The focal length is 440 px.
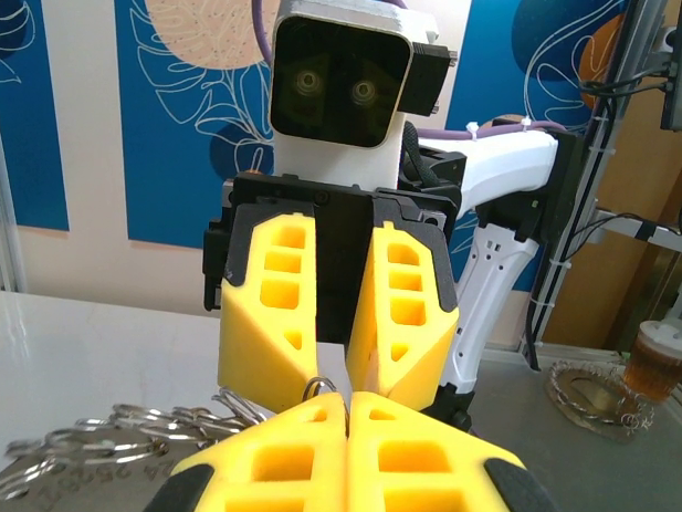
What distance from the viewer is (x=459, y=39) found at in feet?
2.16

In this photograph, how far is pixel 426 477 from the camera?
0.199ft

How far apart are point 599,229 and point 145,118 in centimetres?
78.8

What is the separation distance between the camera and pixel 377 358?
4.45 inches

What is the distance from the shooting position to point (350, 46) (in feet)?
0.42

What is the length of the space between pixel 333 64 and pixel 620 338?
44.44 inches

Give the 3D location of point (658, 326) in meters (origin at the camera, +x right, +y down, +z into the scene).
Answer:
(0.558, 0.124, 0.756)

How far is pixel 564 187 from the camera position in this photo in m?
0.44

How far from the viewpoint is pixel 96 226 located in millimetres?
800

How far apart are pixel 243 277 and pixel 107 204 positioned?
2.553 feet

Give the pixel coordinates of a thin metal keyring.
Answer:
(315, 384)

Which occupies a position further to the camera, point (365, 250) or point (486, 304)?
point (486, 304)

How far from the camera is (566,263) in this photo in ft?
2.51

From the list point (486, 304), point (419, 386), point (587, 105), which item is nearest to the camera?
point (419, 386)

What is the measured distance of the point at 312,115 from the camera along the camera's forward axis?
147 mm

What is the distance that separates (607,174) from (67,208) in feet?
3.28

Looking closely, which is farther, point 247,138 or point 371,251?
point 247,138

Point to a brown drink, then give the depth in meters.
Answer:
[657,365], 0.731 meters

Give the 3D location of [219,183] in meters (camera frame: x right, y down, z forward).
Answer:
(-0.213, -0.128, 0.761)
